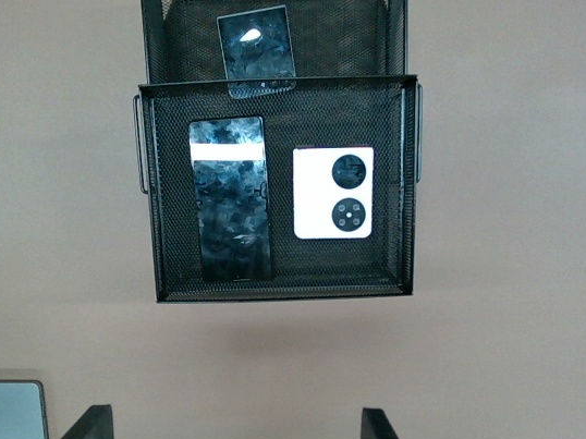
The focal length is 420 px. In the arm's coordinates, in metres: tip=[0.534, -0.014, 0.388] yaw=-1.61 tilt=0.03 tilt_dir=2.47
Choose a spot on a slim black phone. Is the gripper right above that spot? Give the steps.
Slim black phone: pixel (228, 153)
Going straight down, the gripper lands at: (259, 287)
Offset right in the picture ~ -0.028 m
Offset up in the picture ~ 0.130 m
Picture right, in the arm's axes = (cos(yaw), sin(yaw)) = (cos(-1.61), sin(-1.61)) = (-0.039, -0.999)
Picture up, in the arm's axes = (-sin(yaw), cos(yaw)) = (0.999, -0.039)
Move = offset right * picture right + offset up * picture up = -0.028 * (-0.039, -0.999) + 0.130 * (0.999, -0.039) = (0.131, 0.023) m
New position = tip + move = (0.534, -0.014) + (0.131, 0.023) = (0.665, 0.009) m
Distance to move = sqrt(0.131**2 + 0.023**2) = 0.133 m
Lined up (within 0.02 m)? 0.133 >= 0.02, so no
